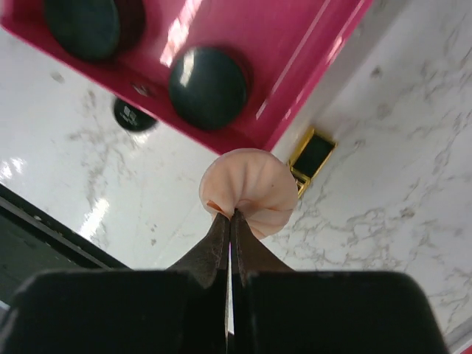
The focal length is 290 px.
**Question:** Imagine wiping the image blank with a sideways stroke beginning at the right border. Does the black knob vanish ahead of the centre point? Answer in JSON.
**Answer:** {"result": "no"}

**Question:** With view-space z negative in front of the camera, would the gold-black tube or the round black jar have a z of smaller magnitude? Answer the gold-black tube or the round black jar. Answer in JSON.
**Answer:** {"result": "the round black jar"}

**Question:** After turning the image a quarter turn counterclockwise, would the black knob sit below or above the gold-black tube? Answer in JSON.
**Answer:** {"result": "below"}

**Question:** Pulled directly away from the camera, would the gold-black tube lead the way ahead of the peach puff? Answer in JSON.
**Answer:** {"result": "yes"}

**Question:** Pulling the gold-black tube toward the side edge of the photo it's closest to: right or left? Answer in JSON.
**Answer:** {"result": "right"}

